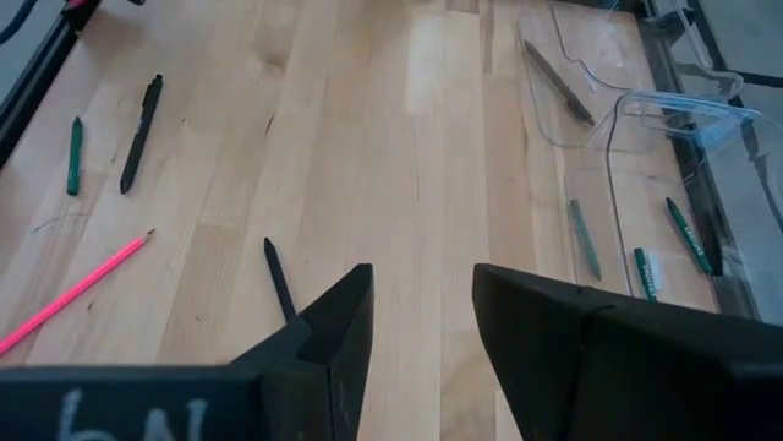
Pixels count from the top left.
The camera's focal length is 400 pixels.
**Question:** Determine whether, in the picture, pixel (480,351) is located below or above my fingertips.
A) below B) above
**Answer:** A)

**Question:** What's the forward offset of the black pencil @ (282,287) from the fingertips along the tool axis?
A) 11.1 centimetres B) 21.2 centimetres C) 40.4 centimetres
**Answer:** B)

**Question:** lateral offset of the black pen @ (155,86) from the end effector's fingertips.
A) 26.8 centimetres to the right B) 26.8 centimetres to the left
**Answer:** B)

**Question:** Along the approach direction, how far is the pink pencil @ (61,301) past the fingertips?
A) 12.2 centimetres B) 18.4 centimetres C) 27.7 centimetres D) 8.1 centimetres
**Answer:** B)

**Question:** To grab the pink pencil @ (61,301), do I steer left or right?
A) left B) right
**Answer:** A)

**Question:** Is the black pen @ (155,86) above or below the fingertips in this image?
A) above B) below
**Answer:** A)

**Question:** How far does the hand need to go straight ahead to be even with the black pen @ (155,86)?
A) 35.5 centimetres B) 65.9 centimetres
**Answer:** A)

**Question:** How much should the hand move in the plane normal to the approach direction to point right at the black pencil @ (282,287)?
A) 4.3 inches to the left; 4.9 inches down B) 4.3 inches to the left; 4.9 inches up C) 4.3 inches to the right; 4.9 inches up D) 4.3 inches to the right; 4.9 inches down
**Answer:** A)

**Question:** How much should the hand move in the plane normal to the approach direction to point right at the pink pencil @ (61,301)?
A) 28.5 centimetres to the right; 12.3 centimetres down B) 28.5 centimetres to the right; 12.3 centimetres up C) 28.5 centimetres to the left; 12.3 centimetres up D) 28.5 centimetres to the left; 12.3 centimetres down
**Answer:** D)

